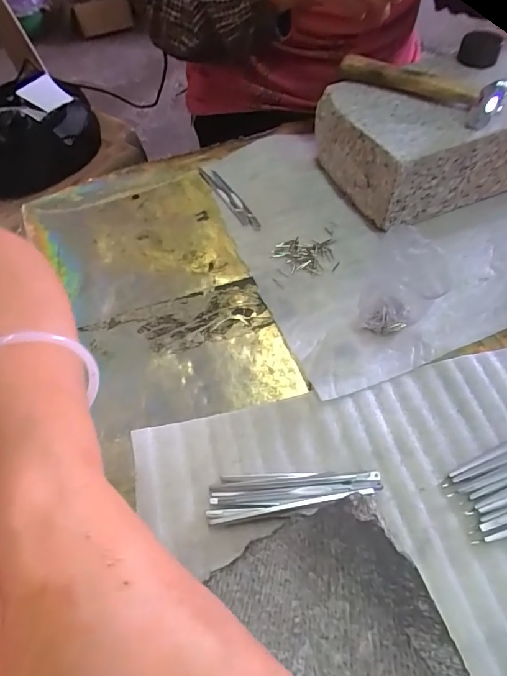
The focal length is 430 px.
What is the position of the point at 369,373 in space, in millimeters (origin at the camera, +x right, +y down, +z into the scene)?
(87, 26, 327)

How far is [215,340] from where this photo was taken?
35.4 cm

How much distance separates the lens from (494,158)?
1.262 ft

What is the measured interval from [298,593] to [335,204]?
1.148ft

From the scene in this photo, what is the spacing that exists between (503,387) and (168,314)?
267 millimetres

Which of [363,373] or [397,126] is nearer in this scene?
[363,373]

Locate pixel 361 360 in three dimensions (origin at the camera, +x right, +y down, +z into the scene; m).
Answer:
(0.083, 0.017, 0.333)

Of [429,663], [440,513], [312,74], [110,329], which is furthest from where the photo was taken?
[312,74]

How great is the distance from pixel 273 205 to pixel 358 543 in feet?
1.073

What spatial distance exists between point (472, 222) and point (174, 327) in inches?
11.80

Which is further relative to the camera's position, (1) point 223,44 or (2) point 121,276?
(1) point 223,44

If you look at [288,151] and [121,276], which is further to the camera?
[288,151]

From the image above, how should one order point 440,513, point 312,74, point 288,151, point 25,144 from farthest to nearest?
point 25,144 > point 312,74 > point 288,151 > point 440,513

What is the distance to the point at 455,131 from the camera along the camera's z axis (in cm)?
36.0

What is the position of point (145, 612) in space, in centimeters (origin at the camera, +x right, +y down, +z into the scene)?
(-2.7, 6.8, 10.9)

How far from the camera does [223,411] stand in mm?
320

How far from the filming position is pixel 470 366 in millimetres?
323

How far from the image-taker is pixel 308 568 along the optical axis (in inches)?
8.23

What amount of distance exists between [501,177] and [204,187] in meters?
0.298

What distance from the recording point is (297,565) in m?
0.210

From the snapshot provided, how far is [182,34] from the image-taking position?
0.504 metres

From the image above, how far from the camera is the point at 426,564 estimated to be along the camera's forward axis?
0.257 metres

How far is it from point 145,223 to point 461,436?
342mm
